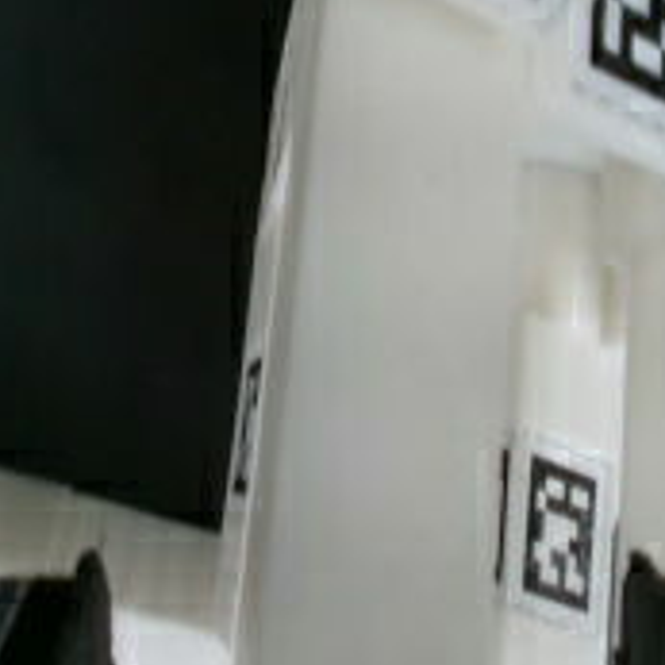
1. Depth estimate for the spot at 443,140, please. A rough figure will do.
9 centimeters
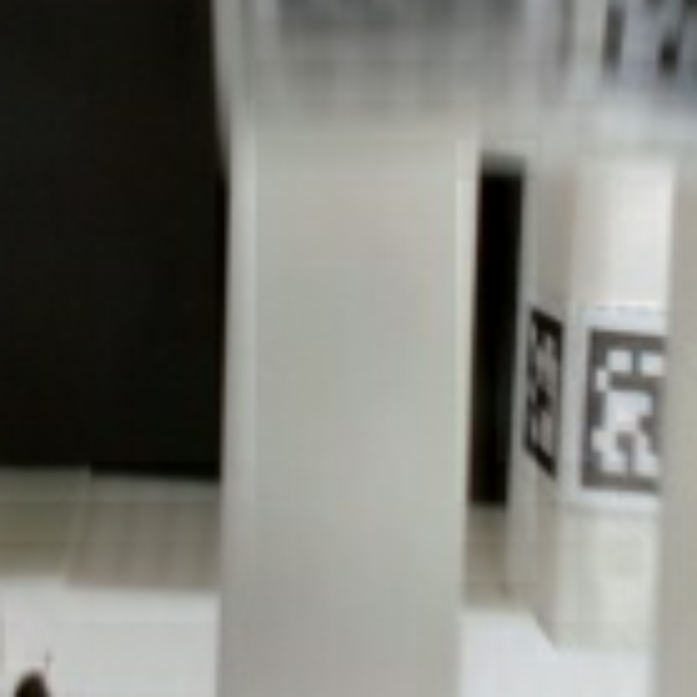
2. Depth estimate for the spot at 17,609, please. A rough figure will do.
20 centimeters
